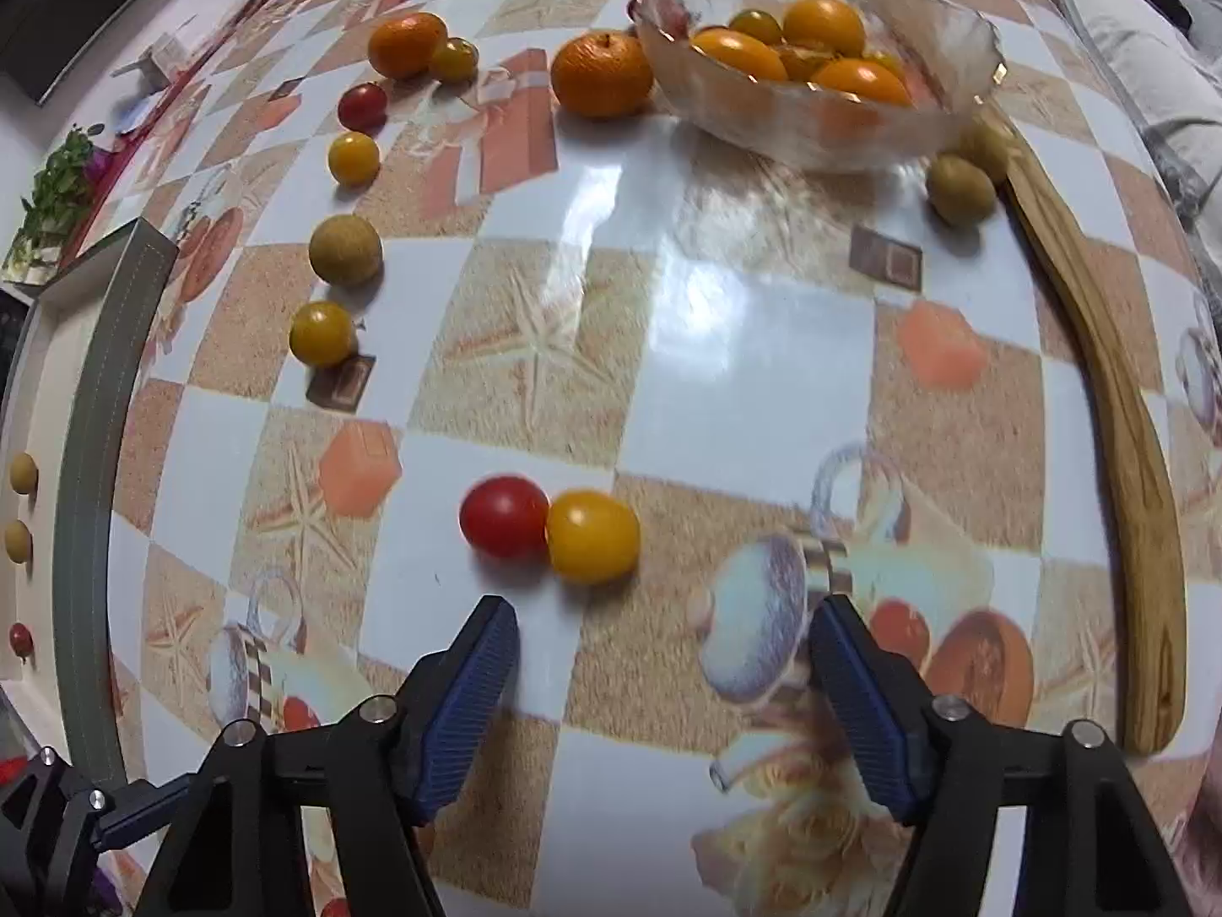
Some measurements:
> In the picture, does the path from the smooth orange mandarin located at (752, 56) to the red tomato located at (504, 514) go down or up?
down
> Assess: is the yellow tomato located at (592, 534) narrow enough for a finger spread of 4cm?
yes
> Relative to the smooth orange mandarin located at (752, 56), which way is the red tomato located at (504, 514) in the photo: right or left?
left
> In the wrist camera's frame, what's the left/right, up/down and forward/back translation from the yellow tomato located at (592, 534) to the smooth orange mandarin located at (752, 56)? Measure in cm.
right 4.3; up 14.2; forward 1.1
